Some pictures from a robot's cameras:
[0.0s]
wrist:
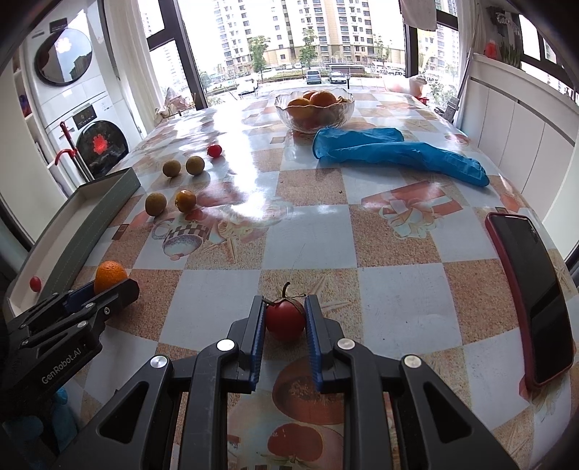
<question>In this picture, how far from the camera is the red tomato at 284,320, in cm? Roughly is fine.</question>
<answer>11 centimeters.</answer>
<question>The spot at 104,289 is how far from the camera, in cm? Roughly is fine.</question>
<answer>13 centimeters.</answer>
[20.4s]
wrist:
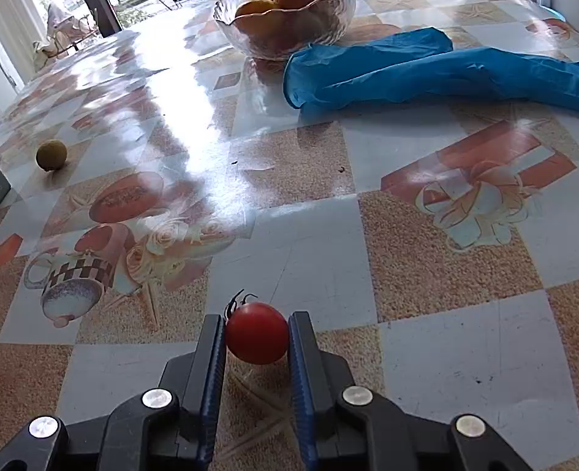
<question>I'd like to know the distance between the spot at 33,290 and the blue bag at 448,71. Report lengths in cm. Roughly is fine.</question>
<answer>27 centimeters.</answer>
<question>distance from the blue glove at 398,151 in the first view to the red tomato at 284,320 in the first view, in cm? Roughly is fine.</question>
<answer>21 centimeters.</answer>
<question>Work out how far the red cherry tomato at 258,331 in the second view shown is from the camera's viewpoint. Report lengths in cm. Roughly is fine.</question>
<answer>11 centimeters.</answer>
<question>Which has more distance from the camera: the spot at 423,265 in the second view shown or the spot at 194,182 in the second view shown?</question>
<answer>The spot at 194,182 in the second view shown.</answer>
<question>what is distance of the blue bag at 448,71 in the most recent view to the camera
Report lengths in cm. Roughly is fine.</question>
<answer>19 centimeters.</answer>
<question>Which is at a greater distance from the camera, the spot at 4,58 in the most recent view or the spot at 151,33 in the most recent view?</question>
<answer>The spot at 4,58 in the most recent view.</answer>
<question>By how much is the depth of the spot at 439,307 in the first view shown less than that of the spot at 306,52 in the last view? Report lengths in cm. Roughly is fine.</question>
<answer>11 centimeters.</answer>
